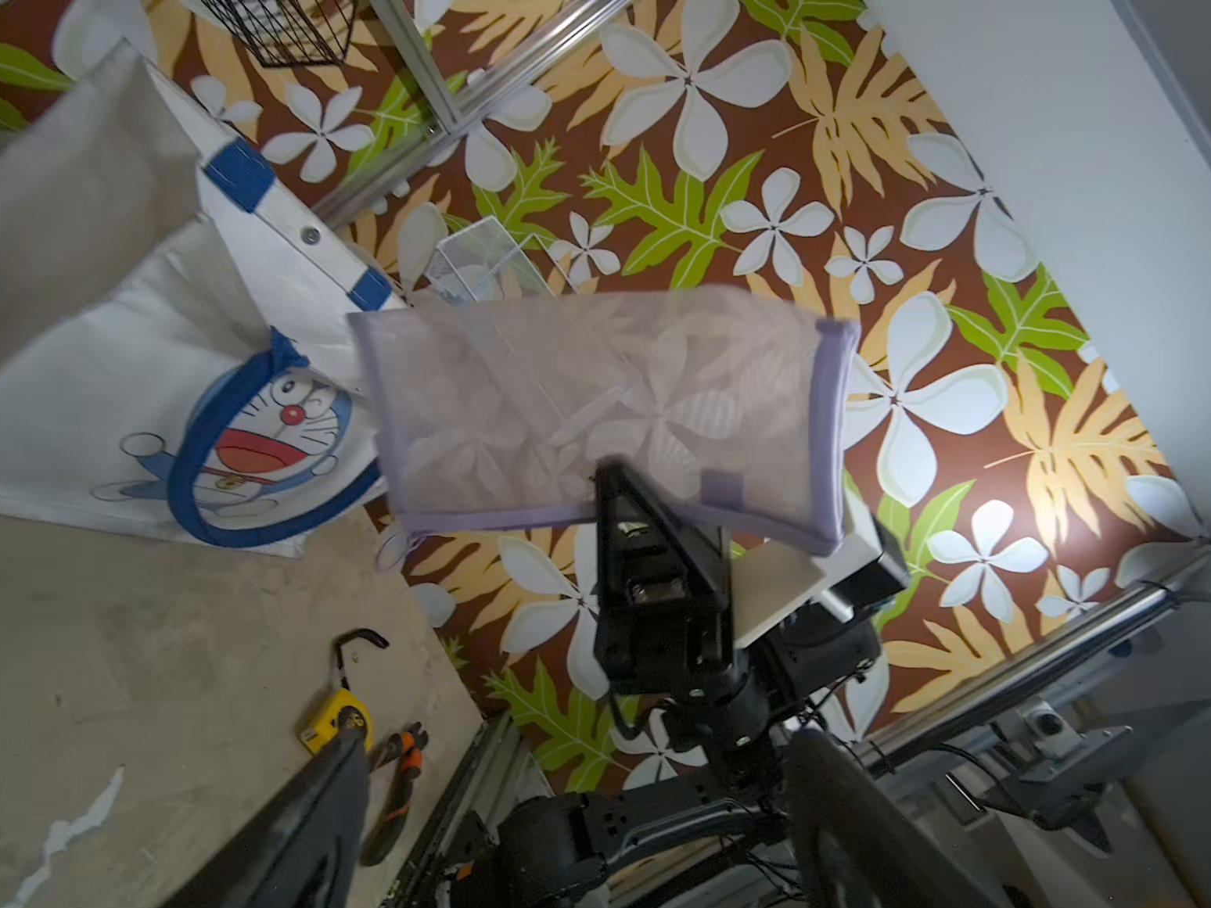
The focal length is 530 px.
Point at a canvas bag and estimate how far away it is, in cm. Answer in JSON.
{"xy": [106, 369], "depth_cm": 30.3}
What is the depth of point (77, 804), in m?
0.293
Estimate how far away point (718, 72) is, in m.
0.736
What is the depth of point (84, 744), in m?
0.310
